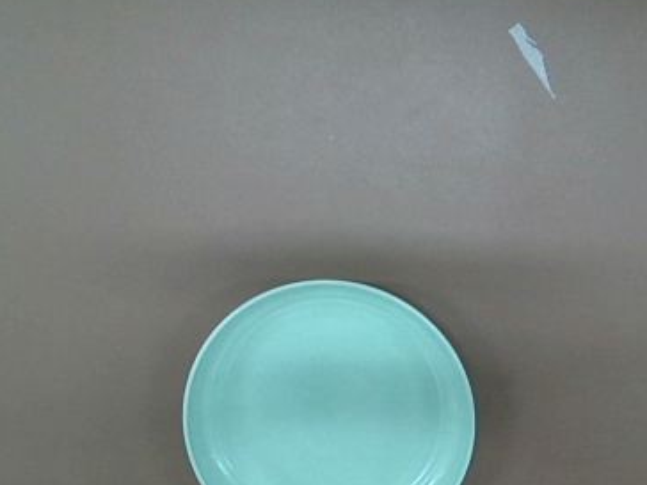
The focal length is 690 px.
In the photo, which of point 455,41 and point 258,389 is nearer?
point 455,41

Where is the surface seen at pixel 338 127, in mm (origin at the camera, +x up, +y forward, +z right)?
(77, 466, 11)

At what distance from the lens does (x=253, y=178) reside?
47.6cm

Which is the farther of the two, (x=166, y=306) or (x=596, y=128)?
(x=166, y=306)

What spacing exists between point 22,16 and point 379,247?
0.286 m

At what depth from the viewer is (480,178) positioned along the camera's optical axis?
46.0cm

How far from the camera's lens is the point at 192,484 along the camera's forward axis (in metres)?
0.503

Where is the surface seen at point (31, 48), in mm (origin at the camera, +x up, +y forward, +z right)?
(130, 483, -196)

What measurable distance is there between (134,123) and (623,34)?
331 millimetres

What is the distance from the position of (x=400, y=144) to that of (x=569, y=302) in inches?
6.23

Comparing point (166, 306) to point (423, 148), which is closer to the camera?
point (423, 148)

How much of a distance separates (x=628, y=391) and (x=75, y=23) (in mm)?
454

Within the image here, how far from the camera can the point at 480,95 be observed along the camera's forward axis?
45.4 centimetres

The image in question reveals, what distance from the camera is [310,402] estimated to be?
0.484 metres

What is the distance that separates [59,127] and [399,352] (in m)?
0.280

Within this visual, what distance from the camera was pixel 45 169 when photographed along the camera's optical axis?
0.490 meters

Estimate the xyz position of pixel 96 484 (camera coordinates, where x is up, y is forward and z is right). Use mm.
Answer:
(-178, 511, -166)

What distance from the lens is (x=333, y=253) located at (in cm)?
47.6

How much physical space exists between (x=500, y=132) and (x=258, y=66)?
0.548 feet

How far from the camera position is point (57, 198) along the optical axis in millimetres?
491

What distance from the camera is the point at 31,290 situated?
19.69 inches
